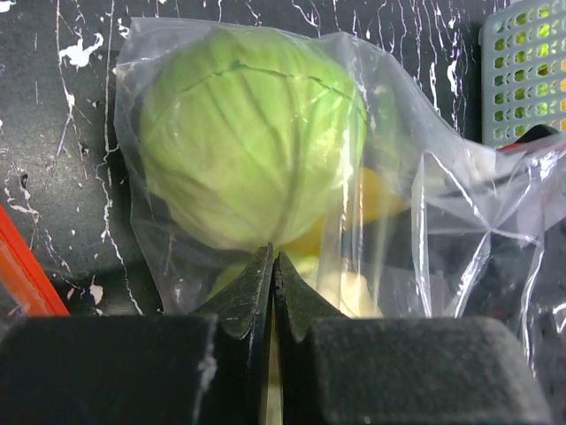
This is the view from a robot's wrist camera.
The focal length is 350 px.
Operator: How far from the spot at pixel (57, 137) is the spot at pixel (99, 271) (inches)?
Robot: 2.5 in
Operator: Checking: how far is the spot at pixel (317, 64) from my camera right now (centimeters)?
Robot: 14.3 cm
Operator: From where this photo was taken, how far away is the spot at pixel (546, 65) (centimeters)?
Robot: 39.0 cm
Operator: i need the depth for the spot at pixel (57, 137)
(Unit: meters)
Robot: 0.150 m
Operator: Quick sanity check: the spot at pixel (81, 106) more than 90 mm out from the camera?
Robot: Yes
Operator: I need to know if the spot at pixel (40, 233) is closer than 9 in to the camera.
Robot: Yes
